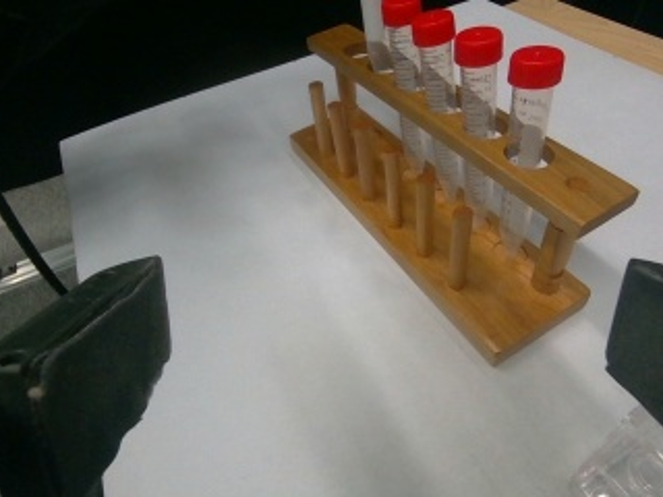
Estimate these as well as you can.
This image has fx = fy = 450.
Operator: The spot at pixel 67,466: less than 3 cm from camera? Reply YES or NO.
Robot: NO.
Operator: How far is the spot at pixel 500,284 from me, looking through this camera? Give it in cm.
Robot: 25
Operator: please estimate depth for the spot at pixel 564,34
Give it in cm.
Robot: 45
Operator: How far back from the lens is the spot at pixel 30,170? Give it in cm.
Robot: 121
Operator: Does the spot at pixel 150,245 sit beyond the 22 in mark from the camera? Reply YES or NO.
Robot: NO.
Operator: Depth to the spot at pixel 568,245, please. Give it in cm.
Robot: 21
